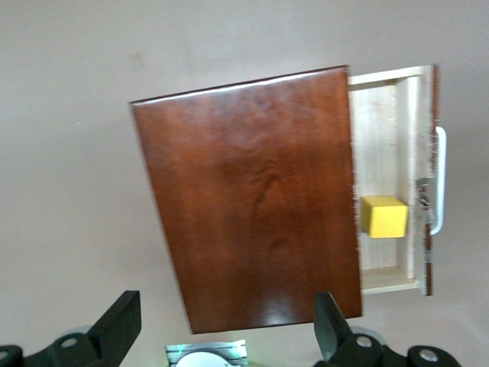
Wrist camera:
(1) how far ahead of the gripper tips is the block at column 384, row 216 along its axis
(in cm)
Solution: 26 centimetres
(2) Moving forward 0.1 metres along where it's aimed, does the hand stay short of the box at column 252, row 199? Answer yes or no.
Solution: Yes
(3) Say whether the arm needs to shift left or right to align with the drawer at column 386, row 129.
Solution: Right
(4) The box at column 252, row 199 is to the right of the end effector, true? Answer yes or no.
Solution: Yes
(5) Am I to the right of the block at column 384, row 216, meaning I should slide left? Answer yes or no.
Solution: No
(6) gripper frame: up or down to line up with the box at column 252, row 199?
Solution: Up
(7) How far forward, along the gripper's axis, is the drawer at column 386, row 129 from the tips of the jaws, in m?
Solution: 0.28 metres
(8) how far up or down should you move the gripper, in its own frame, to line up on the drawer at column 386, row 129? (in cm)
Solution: Up 12 centimetres
